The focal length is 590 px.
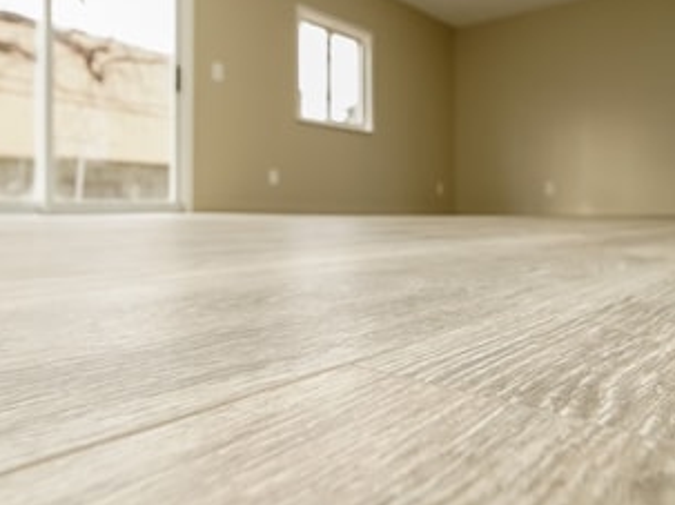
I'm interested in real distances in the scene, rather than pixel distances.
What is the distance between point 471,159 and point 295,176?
238 centimetres

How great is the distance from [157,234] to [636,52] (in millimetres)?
4874

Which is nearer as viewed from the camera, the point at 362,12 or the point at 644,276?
the point at 644,276

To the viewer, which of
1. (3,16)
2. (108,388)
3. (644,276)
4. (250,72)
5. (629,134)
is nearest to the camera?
(108,388)

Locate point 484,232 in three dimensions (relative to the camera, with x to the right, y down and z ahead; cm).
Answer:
(39, -6, 154)

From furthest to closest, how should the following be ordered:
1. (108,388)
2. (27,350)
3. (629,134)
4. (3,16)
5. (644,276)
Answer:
(629,134), (3,16), (644,276), (27,350), (108,388)

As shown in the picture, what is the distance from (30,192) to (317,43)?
2.49 m

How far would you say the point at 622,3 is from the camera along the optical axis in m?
4.85

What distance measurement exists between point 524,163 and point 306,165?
2.37 m

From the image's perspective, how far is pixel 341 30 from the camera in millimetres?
4816

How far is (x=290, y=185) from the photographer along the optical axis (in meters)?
4.41

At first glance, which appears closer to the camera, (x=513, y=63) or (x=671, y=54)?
(x=671, y=54)

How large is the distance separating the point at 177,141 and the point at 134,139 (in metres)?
0.34

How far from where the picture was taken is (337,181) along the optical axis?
15.9 ft

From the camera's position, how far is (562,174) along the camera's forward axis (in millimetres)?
5403

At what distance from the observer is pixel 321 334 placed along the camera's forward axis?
0.31 meters

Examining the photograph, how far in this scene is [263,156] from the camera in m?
4.18

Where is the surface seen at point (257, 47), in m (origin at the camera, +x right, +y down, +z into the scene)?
(-0.56, -1.47, 4.09)

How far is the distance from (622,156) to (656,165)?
289mm

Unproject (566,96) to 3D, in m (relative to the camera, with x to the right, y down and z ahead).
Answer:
(2.16, -1.47, 5.29)

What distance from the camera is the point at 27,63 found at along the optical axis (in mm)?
3091

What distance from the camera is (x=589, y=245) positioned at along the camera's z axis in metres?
1.02

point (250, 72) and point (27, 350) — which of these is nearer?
point (27, 350)
